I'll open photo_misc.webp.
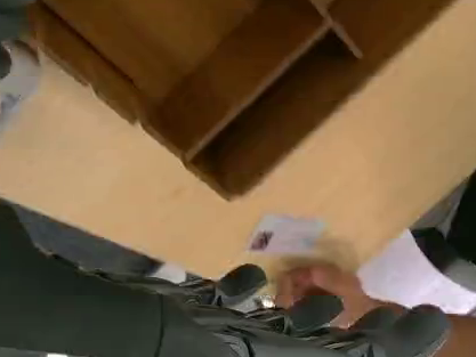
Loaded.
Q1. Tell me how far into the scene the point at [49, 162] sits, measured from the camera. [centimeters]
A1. about 37.4 cm

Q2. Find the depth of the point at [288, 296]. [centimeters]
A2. about 57.3 cm

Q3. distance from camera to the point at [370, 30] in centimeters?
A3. about 24.0 cm

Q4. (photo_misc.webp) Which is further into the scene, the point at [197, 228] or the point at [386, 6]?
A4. the point at [197, 228]

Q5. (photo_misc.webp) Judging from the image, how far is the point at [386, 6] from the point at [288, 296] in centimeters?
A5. about 40.3 cm

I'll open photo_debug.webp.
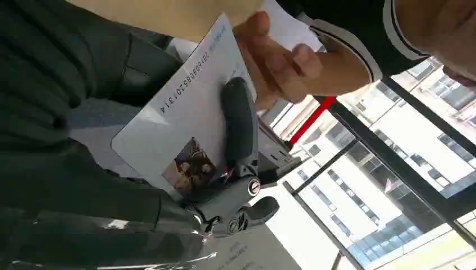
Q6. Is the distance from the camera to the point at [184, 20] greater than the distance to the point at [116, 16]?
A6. yes

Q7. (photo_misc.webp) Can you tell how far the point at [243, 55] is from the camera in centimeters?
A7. about 25.6 cm

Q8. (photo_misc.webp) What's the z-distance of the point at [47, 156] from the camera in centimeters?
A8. about 37.0 cm

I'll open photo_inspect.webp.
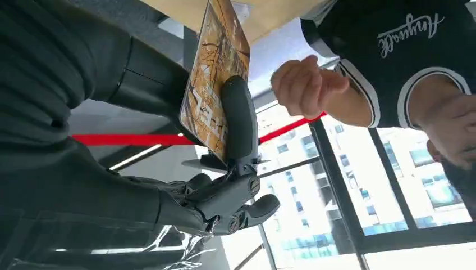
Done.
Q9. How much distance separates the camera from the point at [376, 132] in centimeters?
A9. about 289.2 cm

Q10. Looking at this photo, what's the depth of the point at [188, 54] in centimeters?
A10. about 151.8 cm

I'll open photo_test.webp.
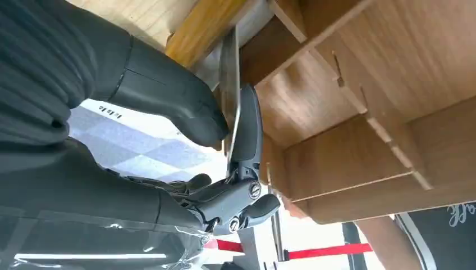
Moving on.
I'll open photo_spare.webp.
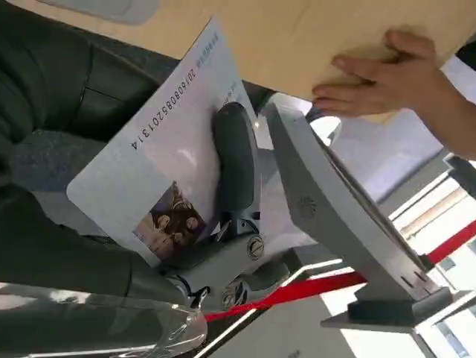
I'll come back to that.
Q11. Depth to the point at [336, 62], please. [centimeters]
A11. about 39.0 cm

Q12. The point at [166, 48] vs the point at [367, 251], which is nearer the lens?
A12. the point at [166, 48]

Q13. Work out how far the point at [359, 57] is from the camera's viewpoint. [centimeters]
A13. about 40.3 cm

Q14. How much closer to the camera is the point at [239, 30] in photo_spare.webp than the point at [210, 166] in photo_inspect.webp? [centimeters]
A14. 95.5 cm

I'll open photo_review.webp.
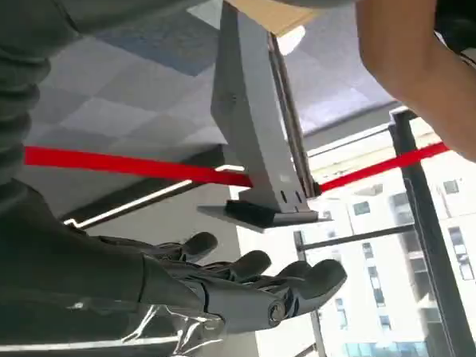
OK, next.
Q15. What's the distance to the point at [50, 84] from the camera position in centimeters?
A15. about 192.4 cm

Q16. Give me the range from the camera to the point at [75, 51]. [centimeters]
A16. about 171.2 cm

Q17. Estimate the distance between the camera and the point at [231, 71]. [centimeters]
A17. about 142.2 cm

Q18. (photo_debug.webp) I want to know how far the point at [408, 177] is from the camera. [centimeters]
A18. about 266.5 cm

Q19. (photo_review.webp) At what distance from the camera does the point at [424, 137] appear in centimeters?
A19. about 323.8 cm

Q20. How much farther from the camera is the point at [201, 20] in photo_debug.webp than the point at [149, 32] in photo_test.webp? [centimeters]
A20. 29.3 cm

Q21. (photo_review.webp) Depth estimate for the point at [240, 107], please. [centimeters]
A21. about 136.4 cm

